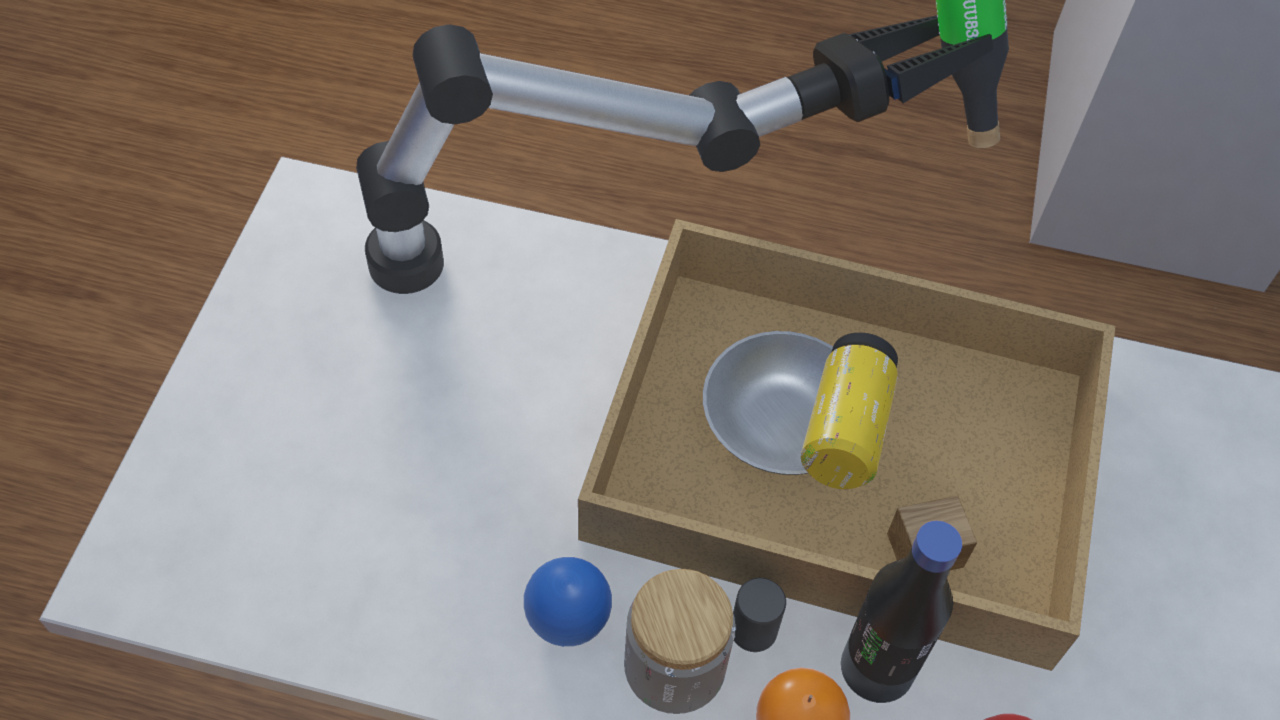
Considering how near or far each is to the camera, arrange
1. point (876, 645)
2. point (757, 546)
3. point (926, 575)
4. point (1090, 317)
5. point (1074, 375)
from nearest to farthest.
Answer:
point (926, 575)
point (876, 645)
point (757, 546)
point (1074, 375)
point (1090, 317)

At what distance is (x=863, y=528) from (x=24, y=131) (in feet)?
6.301

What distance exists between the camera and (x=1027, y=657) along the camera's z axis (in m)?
1.104

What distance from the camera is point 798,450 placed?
1208mm

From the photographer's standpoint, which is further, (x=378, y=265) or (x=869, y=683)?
(x=378, y=265)

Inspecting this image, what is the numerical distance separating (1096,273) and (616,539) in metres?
1.511

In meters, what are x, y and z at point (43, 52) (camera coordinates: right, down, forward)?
(-1.119, -0.577, 2.585)

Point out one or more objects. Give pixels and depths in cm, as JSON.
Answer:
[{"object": "bottle", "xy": [902, 617], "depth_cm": 96.9}]

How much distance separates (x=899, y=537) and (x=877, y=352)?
0.507 ft

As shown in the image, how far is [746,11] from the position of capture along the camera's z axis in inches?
106.66

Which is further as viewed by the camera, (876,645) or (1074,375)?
(1074,375)

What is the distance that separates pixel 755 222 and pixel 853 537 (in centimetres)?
131.0

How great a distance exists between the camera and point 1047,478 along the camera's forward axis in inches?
47.46

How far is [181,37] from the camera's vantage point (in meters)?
2.619

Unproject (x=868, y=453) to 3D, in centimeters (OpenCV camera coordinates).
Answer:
(18.1, 7.4, 109.2)

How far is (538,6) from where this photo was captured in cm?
269.7

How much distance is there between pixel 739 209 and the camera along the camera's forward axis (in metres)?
2.433

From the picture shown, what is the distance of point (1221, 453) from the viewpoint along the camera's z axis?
122.9 cm
